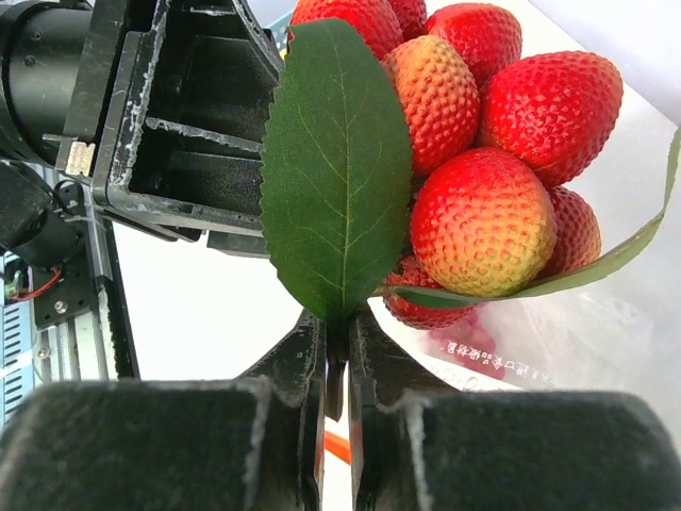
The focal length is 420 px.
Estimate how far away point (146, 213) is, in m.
0.12
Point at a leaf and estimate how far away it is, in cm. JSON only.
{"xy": [336, 157], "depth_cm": 9.7}
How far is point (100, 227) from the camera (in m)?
0.54
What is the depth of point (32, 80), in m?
0.14
